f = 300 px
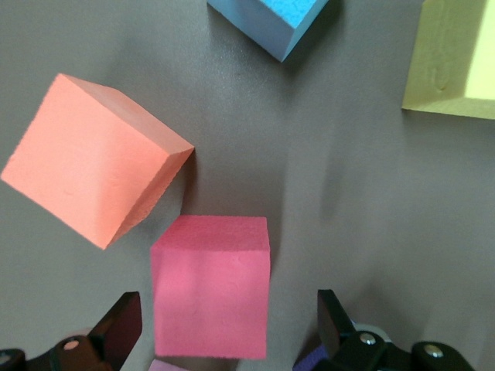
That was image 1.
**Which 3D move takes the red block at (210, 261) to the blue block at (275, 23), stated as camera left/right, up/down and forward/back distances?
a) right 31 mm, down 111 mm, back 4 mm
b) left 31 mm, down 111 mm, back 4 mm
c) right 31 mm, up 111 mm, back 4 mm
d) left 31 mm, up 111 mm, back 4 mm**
c

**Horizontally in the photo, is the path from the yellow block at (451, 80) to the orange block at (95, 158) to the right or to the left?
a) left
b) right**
a

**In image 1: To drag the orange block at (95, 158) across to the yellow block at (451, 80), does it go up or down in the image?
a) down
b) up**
b

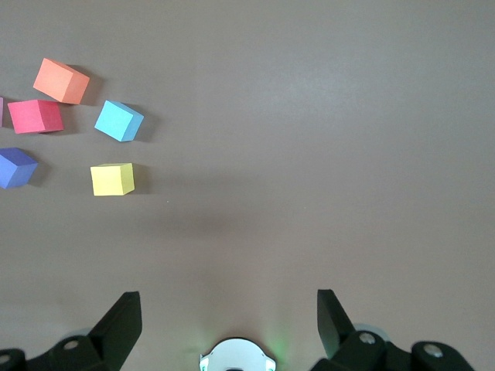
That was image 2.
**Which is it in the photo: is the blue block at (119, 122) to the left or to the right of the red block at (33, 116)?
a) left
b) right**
b

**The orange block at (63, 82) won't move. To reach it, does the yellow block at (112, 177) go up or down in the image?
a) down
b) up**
b

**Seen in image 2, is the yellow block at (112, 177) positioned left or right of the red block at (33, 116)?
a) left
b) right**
b

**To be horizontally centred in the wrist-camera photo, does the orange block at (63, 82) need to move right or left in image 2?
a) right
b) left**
a

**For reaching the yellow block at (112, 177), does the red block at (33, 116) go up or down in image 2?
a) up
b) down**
b

